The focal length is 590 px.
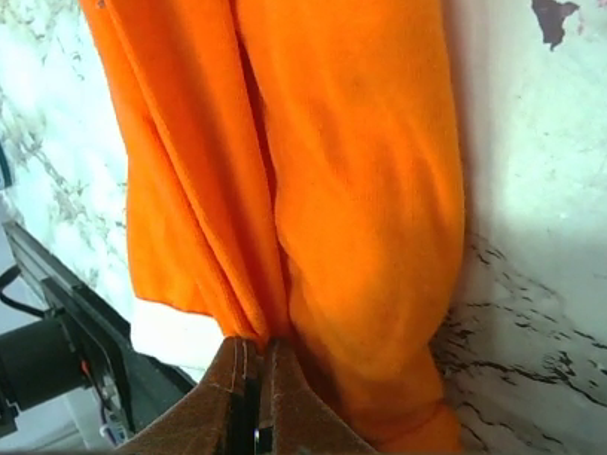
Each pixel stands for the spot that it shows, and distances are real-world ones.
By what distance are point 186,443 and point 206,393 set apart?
0.02m

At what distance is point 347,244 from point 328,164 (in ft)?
0.05

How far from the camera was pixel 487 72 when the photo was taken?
0.09m

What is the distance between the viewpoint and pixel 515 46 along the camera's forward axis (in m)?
0.09

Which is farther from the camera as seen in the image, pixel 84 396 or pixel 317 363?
pixel 84 396

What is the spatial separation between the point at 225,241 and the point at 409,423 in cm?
5.4

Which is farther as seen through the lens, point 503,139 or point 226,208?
point 226,208

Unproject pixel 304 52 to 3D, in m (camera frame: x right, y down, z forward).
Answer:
(0.000, -0.030, 0.103)

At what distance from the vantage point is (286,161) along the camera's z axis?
0.12 meters

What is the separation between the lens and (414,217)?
0.322ft

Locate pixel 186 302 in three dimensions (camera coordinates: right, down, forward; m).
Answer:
(-0.034, 0.022, 0.167)

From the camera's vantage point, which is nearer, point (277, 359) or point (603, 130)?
point (603, 130)

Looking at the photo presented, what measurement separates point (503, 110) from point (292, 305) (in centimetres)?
6.2

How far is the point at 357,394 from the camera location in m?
0.12

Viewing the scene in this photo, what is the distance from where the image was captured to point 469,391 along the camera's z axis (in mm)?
114

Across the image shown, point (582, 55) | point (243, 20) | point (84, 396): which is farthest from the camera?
point (84, 396)

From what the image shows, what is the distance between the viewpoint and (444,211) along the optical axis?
97 mm

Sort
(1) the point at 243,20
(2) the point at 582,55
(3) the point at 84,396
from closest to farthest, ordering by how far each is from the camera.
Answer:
(2) the point at 582,55 → (1) the point at 243,20 → (3) the point at 84,396

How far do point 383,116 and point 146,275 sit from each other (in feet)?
0.35

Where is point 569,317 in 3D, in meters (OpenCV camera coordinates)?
(0.041, 0.014, 0.091)

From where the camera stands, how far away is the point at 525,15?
0.08m

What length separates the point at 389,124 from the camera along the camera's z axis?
96 mm

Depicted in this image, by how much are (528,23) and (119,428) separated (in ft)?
1.47
